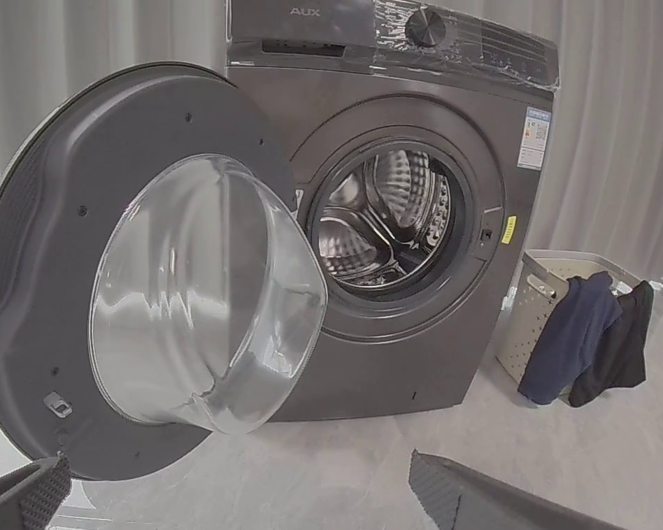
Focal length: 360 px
Query: Depth to the open door seen at (x=150, y=272), please. Give it in meters.
Result: roughly 0.251 m
Query: Give me the depth of the surface at (x=358, y=449). Give it in meters.
Result: roughly 0.751 m
Query: how far away is the machine seen at (x=401, y=218) from the camera in this shot
Give it in meters.
Result: roughly 0.859 m
Query: Along the viewing direction, how far away is the surface at (x=490, y=154) in meters?
Result: roughly 0.633 m
Query: What's the camera's distance to the surface at (x=270, y=468) in meters?
Result: roughly 0.667 m
Query: What's farther from the viewpoint: the surface at (x=375, y=150) or the surface at (x=398, y=363)?
Result: the surface at (x=398, y=363)
